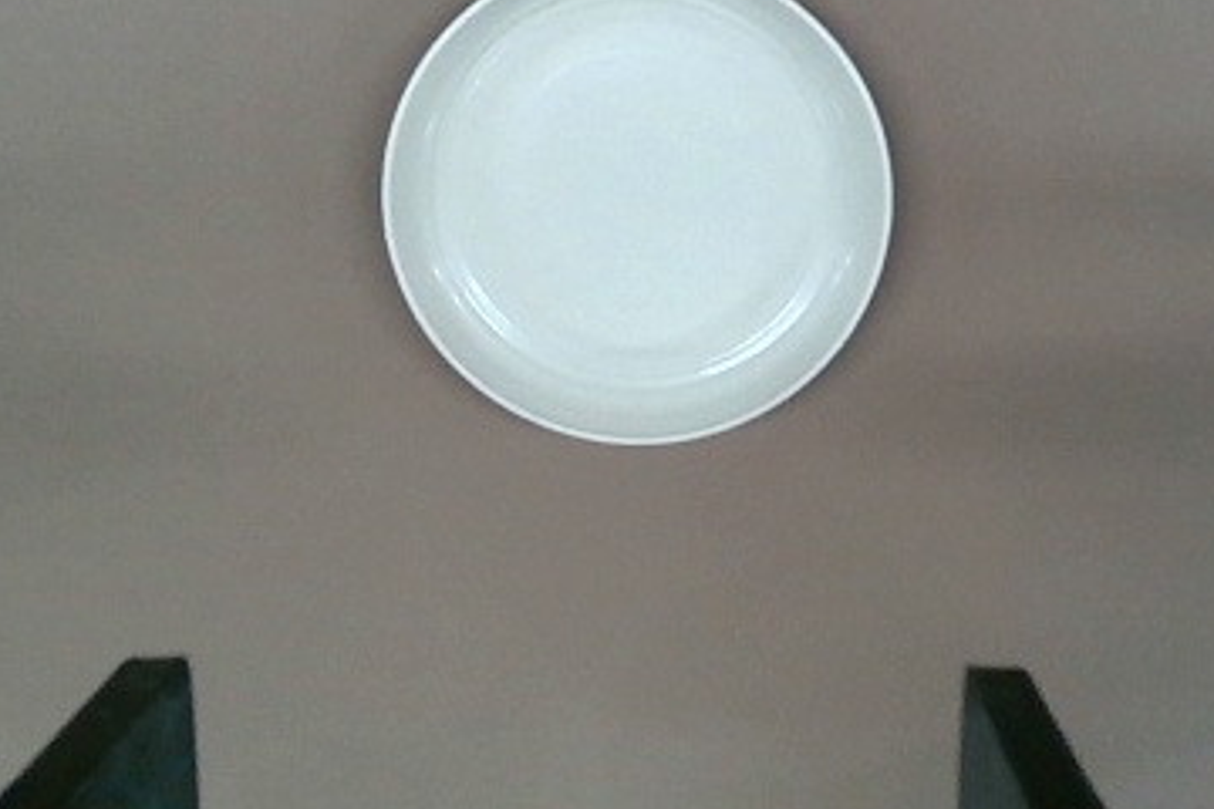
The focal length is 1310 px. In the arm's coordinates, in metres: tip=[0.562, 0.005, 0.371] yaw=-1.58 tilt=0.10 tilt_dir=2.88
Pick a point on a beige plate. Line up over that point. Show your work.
Beige plate: at (635, 193)
Going straight down, the gripper lands at: (662, 177)
Error right in the image ≈ -0.011 m
Error up in the image ≈ -0.007 m
Image right, in the arm's axes = (cos(yaw), sin(yaw)) = (cos(-1.58), sin(-1.58)) = (-0.009, -1.000)
Image up, in the arm's axes = (-sin(yaw), cos(yaw)) = (1.000, -0.009)
Move = error right · image right + error up · image up = -0.011 · (-0.009, -1.000) + (-0.007) · (1.000, -0.009) = (-0.007, 0.011) m
Goal = tip + move = (0.562, 0.005) + (-0.007, 0.011) = (0.555, 0.016) m
Length of the move = √((-0.007)² + 0.011²) = 0.013 m
Already lined up (within 0.02 m)? 0.013 < 0.02, so yes
